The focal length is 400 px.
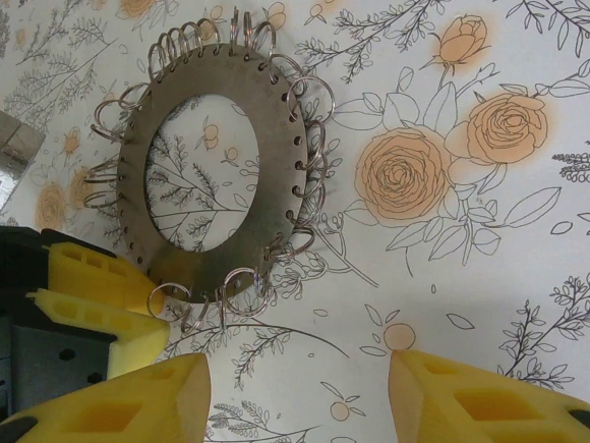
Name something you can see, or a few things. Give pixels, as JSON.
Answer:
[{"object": "keyring", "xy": [221, 75]}]

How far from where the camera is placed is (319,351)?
0.574ft

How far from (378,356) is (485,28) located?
0.443 feet

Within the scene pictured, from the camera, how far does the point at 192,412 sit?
3.22 inches

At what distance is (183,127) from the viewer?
0.228 meters

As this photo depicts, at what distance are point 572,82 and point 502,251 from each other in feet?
0.203

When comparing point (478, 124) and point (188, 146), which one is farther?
point (188, 146)

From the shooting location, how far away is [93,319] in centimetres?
16.7

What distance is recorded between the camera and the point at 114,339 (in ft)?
0.534

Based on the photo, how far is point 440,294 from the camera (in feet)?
0.496

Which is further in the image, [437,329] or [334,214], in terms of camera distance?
[334,214]

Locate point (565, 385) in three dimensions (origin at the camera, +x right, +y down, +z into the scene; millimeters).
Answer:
(89, 54, 130)

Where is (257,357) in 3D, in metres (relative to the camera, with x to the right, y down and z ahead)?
(-0.018, 0.066, 0.191)

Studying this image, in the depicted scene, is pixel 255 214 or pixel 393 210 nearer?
pixel 393 210

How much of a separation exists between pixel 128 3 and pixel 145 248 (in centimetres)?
16.6

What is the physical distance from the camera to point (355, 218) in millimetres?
171

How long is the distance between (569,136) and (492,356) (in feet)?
0.265

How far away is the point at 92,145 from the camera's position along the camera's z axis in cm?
27.2
